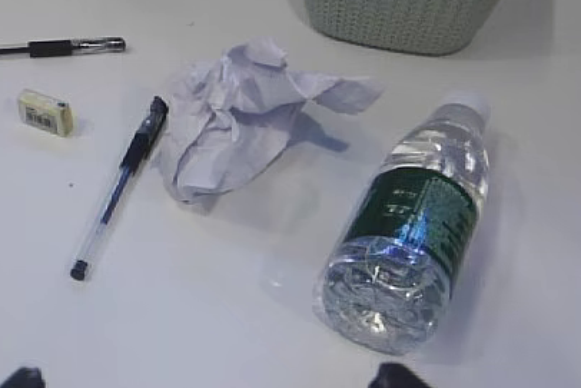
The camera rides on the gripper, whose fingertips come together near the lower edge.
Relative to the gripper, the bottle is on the right.
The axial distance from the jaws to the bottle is 21.2 cm.
